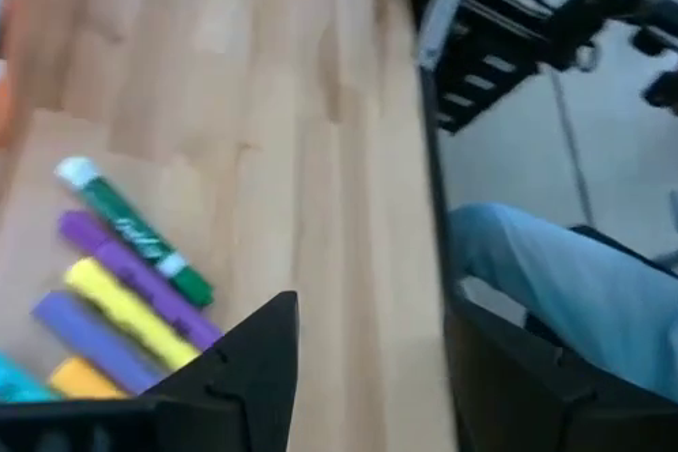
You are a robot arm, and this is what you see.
[request] If this photo were mirrored side-to-side, on which side of centre would the pale purple marker near (93,339) be: left or right?
[reply] right
[request] A graduated filter darkens the photo progressively toward its top edge. Which of the long yellow marker near (90,279) or the yellow cap near (78,380) gets darkened more?
[reply] the long yellow marker
[request] Would a small rightward step of the gripper, as seen by the wrist camera, shrink its side-to-side gap to the long yellow marker near (90,279)?
[reply] no
[request] Which side of the long yellow marker near (90,279) do I put my fingers on to slide it farther from the gripper, right or left, in the camera view?
[reply] right
[request] If I pad the canvas so the yellow cap near (78,380) ends up centred, which side needs no padding, left or right?
[reply] right
